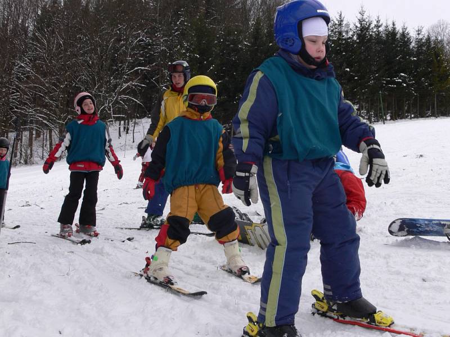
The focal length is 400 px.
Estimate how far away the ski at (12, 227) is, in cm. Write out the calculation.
Opposite edges: (2, 226), (20, 227)
Actual size ≈ 26.8 cm
Size in pixels = sqrt((20 - 2)^2 + (227 - 226)^2) = 18 px
Depth = focal length * actual size / size in pixels = 400 * 26.8 / 18 = 595.6 cm
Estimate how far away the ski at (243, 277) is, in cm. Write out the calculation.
Opposite edges: (219, 267), (260, 281)
Actual size ≈ 36.8 cm
Size in pixels = sqrt((260 - 219)^2 + (281 - 267)^2) = 43 px
Depth = focal length * actual size / size in pixels = 400 * 36.8 / 43 = 342.3 cm
